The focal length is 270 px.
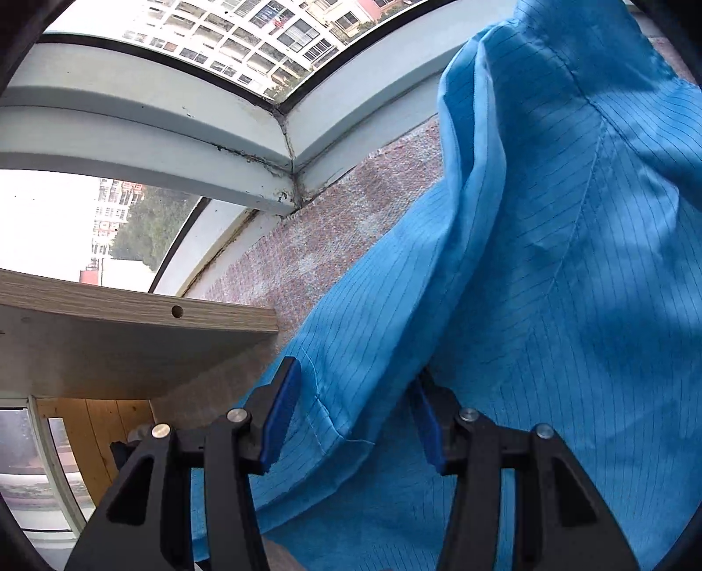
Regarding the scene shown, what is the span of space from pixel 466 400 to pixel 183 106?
213mm

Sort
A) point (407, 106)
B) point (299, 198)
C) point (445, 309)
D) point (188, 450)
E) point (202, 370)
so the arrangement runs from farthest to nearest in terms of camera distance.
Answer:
point (202, 370)
point (299, 198)
point (407, 106)
point (445, 309)
point (188, 450)

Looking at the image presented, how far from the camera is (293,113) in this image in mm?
158

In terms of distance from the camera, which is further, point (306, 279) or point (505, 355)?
point (306, 279)

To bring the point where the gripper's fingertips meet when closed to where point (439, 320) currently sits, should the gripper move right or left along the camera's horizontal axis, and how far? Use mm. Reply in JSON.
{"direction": "right", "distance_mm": 31}

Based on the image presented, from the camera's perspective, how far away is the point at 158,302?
12.7 centimetres

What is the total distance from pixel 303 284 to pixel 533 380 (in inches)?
5.89

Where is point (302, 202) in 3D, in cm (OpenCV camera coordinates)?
(-3.4, -6.3, 18.1)

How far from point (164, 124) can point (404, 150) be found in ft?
0.437

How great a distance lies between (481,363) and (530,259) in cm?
5.5

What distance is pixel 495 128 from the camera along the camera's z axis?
0.248 feet

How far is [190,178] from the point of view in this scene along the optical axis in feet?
0.378

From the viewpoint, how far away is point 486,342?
0.116 metres

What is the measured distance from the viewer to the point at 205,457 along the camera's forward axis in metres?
0.056

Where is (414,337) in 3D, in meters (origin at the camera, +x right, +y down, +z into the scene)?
(0.023, 0.016, 0.096)

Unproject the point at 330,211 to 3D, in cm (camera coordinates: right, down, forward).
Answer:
(-1.3, -5.2, 16.7)

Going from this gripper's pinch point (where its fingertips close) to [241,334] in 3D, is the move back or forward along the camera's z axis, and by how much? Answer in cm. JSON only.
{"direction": "forward", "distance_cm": 4.6}

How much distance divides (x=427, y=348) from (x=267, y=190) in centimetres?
13.5

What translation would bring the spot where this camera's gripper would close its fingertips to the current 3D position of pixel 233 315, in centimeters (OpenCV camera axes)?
(-7.9, -2.2, 3.8)

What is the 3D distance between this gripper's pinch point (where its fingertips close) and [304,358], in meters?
0.024

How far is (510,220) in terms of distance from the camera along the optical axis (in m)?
0.106

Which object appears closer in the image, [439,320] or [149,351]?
[439,320]

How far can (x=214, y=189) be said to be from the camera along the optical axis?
13.2cm

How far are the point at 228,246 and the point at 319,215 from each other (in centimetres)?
11.1

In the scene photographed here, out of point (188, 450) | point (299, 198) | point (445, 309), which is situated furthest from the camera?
point (299, 198)

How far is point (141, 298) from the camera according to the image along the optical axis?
0.118 meters
